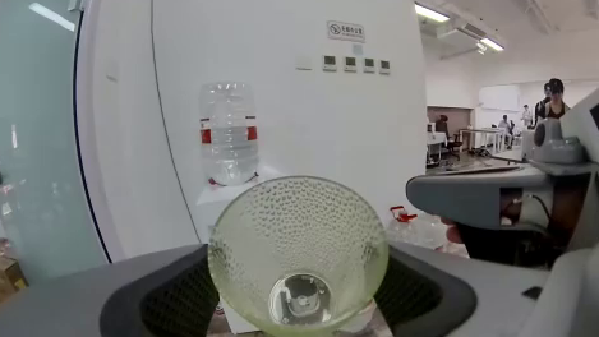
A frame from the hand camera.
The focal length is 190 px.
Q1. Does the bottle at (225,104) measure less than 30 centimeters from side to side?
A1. yes

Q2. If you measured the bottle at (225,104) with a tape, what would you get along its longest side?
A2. around 44.2 centimeters

